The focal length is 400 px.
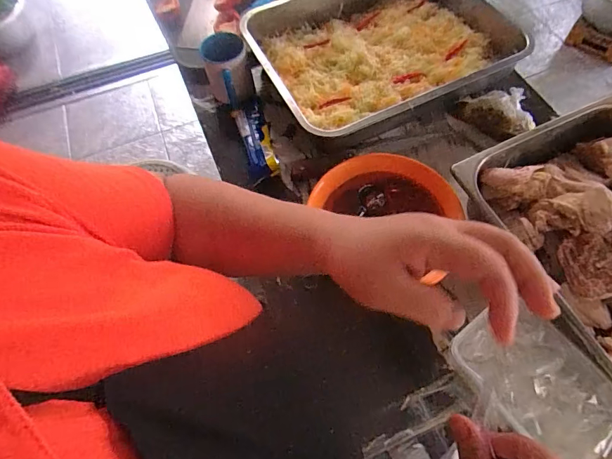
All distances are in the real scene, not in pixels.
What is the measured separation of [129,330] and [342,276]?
125 mm

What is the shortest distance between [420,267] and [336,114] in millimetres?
503

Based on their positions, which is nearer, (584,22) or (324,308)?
(324,308)

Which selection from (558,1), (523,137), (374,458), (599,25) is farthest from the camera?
(558,1)

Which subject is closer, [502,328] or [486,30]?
[502,328]

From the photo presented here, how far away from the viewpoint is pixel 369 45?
750mm

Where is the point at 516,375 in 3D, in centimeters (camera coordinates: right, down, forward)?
(24.9, 17.3, 47.0)

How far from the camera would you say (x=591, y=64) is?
1.925 m

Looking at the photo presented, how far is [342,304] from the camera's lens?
1.831 ft

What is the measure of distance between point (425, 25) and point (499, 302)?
0.734 m

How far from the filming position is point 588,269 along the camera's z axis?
19.69 inches

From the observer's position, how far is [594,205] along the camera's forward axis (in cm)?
50.3

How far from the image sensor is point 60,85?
2228mm

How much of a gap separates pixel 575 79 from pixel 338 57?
1.774 metres

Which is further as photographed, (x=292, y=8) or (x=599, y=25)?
(x=599, y=25)

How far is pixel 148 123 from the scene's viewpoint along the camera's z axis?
78.34 inches

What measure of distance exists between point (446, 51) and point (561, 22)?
77.18 inches

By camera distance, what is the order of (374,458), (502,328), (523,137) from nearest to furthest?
(502,328) → (374,458) → (523,137)

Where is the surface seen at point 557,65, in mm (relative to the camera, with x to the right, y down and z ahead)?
(1281, -836, 1959)

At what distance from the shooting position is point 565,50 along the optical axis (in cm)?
199.6

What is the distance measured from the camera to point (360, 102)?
697 millimetres

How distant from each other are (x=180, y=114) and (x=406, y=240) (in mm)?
1890

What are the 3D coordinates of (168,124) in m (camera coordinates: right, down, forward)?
(-0.665, -0.512, 1.938)
